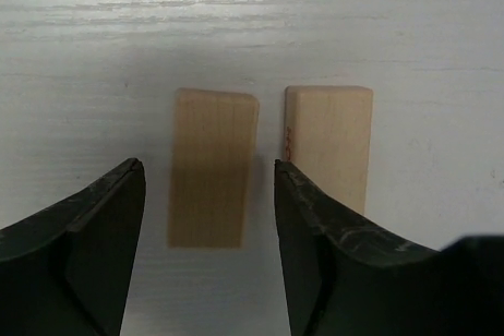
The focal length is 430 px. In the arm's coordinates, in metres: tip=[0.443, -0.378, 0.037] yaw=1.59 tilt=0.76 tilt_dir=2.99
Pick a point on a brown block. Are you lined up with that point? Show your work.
Brown block: pixel (215, 122)
Where the gripper would land, going straight down: (205, 166)
Gap right in the picture ≈ 0.003 m
Gap up in the picture ≈ 0.016 m
Picture right, in the arm's axes = (cos(yaw), sin(yaw)) = (cos(1.59), sin(1.59)) = (-0.019, 1.000)
Picture up, in the arm's axes = (-sin(yaw), cos(yaw)) = (-1.000, -0.019)
Move = gap right × picture right + gap up × picture up = 0.003 × (-0.019, 1.000) + 0.016 × (-1.000, -0.019) = (-0.016, 0.003) m
Goal = tip + move = (0.443, -0.378) + (-0.016, 0.003) = (0.427, -0.375) m
Distance to move = √((-0.016)² + 0.003²) = 0.016 m
Lined up (within 0.02 m)? 0.016 < 0.02, so yes
